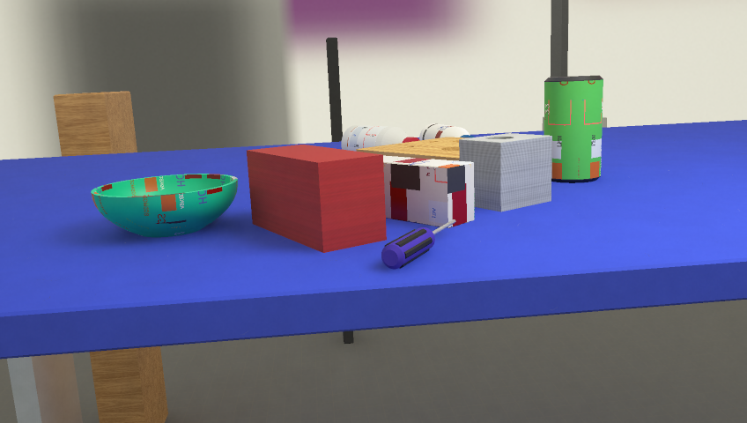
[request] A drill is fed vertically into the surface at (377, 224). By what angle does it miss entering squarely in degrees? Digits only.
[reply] 90
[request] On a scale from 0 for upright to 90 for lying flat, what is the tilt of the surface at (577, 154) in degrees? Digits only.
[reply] 0
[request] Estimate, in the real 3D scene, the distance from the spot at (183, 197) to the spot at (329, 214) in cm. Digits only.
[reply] 13.3
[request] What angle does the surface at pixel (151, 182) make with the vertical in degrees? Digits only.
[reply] 9
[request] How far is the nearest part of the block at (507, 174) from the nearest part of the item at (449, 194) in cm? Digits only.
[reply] 4.5
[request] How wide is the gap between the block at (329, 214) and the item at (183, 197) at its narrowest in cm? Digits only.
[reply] 1.0
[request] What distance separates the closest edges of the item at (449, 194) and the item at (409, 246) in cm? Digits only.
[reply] 1.2
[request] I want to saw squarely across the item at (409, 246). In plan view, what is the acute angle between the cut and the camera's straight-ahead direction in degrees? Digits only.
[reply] 62
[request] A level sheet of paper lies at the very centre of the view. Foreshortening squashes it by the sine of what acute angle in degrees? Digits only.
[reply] 12
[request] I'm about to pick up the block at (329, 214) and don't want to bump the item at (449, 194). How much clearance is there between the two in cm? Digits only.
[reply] 3.7
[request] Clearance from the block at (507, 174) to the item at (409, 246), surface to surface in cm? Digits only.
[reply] 8.9
